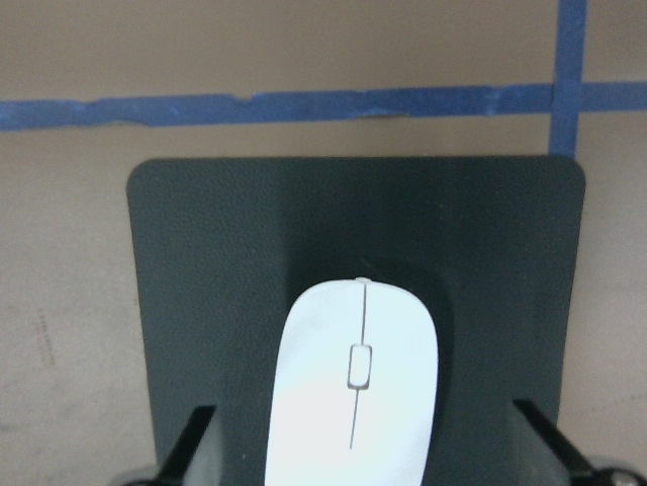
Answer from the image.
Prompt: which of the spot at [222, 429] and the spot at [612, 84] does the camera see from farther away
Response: the spot at [222, 429]

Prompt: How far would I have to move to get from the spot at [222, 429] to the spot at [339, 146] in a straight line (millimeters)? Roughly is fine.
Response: about 121 millimetres

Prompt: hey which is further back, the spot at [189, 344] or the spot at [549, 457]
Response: the spot at [189, 344]

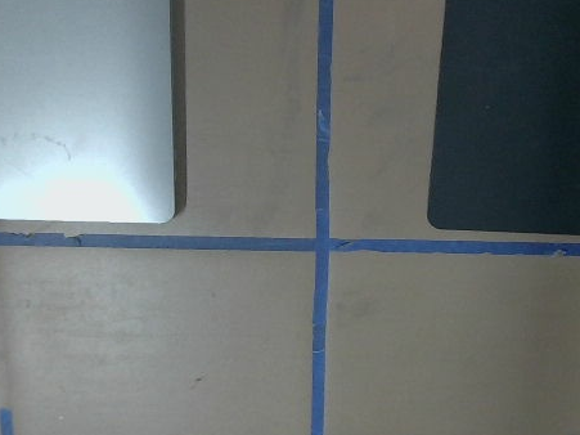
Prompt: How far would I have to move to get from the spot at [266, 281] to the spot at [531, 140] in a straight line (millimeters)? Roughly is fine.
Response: about 218 millimetres

